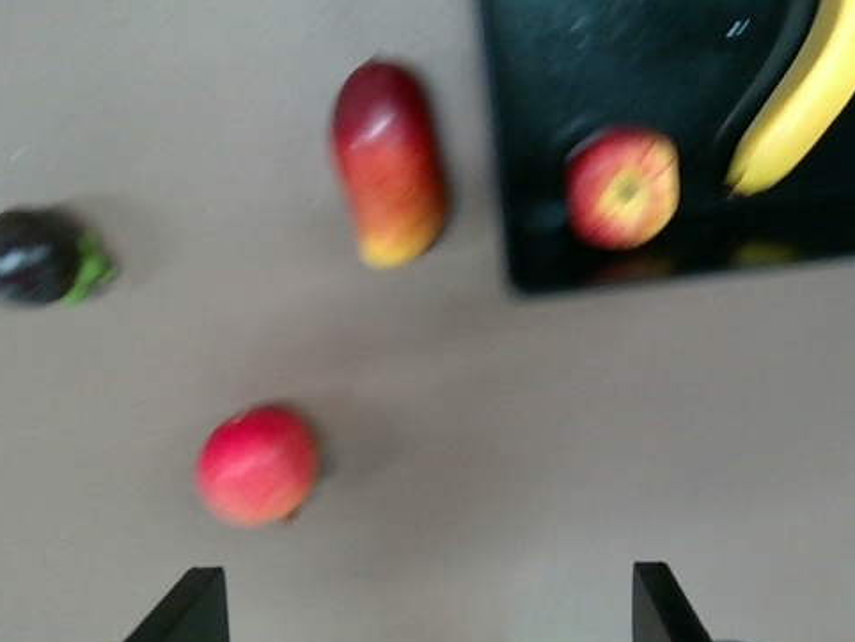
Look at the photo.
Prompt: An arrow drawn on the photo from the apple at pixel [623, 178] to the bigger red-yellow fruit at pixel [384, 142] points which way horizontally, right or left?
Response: left

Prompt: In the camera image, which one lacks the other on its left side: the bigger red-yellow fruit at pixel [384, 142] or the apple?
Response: the bigger red-yellow fruit

